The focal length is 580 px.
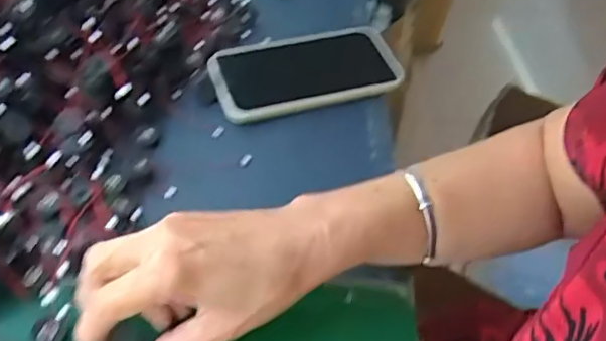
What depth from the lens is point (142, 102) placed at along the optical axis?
0.45 metres

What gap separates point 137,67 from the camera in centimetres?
49.0

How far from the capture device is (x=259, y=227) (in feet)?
1.10

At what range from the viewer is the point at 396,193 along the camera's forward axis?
0.36 m

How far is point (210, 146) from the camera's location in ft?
1.55

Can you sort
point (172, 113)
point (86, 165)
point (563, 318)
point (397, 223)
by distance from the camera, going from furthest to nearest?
point (172, 113), point (86, 165), point (397, 223), point (563, 318)

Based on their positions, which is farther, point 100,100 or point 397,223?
point 100,100

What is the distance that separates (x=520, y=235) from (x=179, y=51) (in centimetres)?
31.6

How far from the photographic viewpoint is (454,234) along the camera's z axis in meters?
0.37

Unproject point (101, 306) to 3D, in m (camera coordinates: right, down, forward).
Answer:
(-0.108, 0.072, 0.312)

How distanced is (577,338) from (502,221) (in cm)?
13.0

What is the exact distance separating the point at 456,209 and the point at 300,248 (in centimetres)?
10.6

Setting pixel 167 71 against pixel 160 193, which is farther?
pixel 167 71

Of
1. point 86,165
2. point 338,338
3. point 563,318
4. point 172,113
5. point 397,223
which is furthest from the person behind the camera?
point 172,113

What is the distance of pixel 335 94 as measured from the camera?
498 millimetres

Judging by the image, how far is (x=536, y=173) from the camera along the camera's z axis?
15.03 inches

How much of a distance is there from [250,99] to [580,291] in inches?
11.84

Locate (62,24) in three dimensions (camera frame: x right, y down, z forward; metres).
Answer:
(-0.183, -0.112, 0.433)

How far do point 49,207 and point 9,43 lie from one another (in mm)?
119

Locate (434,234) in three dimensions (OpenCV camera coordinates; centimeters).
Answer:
(8.2, 4.0, 36.8)

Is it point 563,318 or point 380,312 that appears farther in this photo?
point 380,312

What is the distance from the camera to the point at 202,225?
0.33 meters

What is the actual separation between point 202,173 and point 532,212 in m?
0.24
